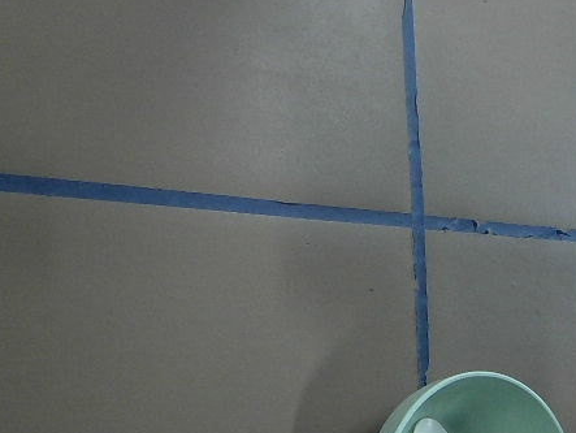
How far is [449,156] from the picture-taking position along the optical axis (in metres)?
0.436

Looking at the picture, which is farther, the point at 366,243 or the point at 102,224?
the point at 366,243

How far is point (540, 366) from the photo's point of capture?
16.84 inches

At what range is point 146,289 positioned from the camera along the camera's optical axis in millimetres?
344

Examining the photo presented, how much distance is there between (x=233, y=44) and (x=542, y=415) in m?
0.302

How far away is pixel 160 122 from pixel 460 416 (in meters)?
0.262

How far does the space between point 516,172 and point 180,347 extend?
0.282 m

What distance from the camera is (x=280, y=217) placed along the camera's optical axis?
1.249ft

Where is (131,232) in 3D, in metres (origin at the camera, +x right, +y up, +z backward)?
(-0.088, -0.009, -0.348)

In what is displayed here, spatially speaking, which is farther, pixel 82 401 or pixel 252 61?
pixel 252 61

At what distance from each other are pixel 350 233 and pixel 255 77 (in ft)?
0.388

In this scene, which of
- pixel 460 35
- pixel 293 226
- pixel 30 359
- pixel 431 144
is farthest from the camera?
pixel 460 35

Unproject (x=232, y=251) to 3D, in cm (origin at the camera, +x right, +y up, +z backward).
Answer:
(-3.3, -2.1, -36.6)

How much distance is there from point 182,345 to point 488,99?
29.2 cm

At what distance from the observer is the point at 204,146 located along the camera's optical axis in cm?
37.3

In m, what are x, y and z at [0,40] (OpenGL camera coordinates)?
(-0.158, 0.097, -0.344)

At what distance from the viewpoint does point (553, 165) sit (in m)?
0.470

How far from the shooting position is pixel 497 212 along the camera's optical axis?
1.447 ft

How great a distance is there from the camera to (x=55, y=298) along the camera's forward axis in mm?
328

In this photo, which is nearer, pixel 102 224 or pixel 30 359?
pixel 30 359

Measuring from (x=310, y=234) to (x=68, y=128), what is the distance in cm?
15.5

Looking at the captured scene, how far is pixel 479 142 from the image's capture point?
0.448 m

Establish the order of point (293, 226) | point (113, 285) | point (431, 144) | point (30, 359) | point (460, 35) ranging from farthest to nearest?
point (460, 35) → point (431, 144) → point (293, 226) → point (113, 285) → point (30, 359)
